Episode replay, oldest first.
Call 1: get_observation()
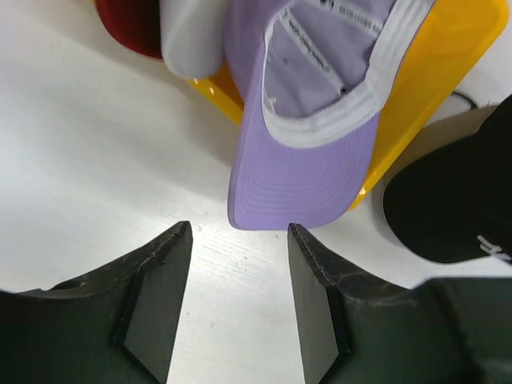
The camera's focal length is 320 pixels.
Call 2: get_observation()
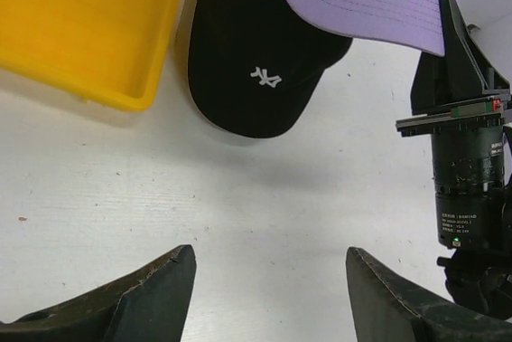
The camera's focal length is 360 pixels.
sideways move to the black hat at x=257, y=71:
left 23 mm
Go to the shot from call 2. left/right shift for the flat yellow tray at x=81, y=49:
left 229 mm
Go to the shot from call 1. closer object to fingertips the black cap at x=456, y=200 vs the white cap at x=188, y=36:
the white cap
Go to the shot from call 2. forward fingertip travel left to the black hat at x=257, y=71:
275 mm
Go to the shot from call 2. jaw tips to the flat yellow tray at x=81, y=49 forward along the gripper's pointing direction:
322 mm
